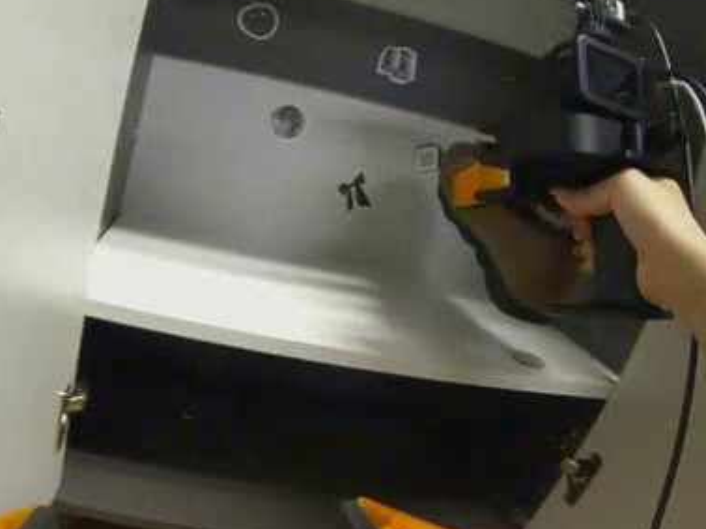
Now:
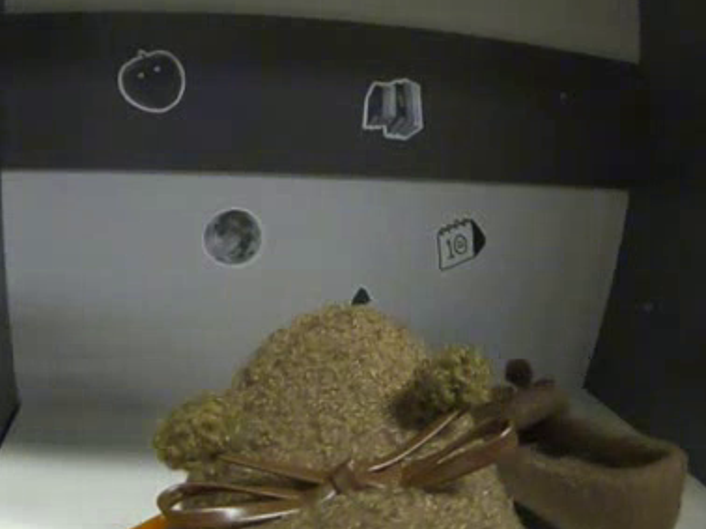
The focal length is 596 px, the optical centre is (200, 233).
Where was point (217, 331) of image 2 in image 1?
[271, 188]
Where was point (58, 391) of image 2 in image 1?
[156, 216]
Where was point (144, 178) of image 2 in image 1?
[249, 85]
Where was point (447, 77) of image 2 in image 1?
[439, 58]
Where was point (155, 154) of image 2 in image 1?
[259, 72]
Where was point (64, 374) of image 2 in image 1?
[164, 204]
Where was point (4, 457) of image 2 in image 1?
[121, 235]
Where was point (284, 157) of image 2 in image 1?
[334, 87]
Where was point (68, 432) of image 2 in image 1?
[161, 234]
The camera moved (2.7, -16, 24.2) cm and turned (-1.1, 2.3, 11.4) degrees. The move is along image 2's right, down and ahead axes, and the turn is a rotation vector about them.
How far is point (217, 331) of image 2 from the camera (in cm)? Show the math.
Match in image 1: (271, 188)
Lens distortion: too large to triangulate
Estimated depth ≈ 41.7 cm
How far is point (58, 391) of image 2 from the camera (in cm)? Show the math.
Match in image 1: (156, 216)
Lens distortion: too large to triangulate
Estimated depth ≈ 43.6 cm
